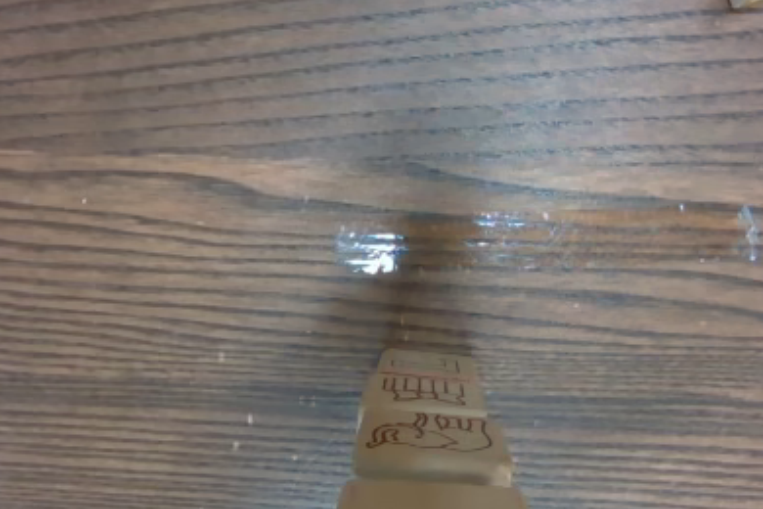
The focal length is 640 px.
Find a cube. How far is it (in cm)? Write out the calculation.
Location: (415, 445)
Edge pixels: (357, 442), (507, 452)
Size in the image = sqrt((507 - 357)^2 + (452 - 442)^2) = 150 px
True size ≈ 2.9 cm
Distance from the camera = focal length * true size / size in the image = 640 * 2.9 / 150 = 12.4 cm
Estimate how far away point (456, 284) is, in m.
0.202
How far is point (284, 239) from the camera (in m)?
0.201
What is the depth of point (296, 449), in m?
0.214
